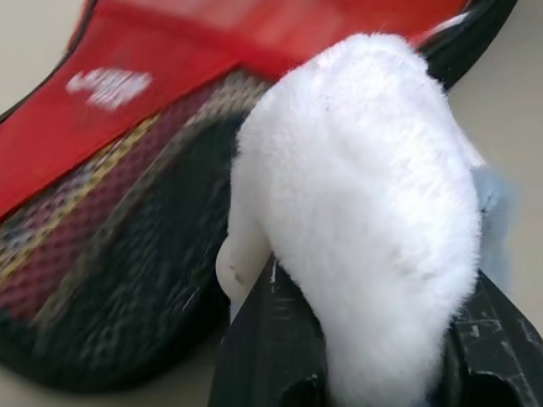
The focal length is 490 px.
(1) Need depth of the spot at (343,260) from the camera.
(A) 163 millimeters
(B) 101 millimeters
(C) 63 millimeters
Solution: (C) 63 millimeters
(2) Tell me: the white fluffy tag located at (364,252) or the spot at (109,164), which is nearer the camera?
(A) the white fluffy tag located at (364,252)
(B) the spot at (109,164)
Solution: (A) the white fluffy tag located at (364,252)
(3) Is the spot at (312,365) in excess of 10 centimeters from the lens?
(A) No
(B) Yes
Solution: (A) No
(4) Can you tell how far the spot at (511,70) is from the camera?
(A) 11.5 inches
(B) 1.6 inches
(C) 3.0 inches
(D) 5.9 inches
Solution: (D) 5.9 inches
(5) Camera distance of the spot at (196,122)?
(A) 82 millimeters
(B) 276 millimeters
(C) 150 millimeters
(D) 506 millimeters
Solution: (C) 150 millimeters
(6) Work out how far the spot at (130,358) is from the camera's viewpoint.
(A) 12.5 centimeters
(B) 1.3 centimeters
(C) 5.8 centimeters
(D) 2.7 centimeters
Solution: (A) 12.5 centimeters
